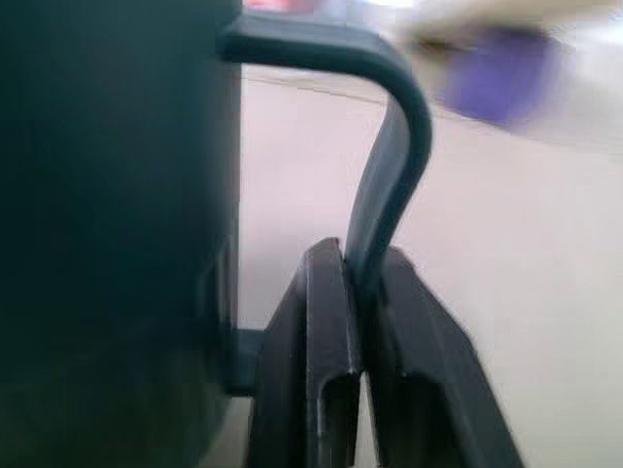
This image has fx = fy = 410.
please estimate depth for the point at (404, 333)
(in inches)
2.4 inches
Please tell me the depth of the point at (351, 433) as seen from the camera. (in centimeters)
6.2 centimeters
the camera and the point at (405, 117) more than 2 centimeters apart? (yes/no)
Yes
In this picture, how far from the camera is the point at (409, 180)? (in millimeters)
61 millimeters
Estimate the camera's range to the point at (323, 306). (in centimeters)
6.5 centimeters
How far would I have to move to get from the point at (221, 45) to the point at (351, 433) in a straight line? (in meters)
0.060 meters
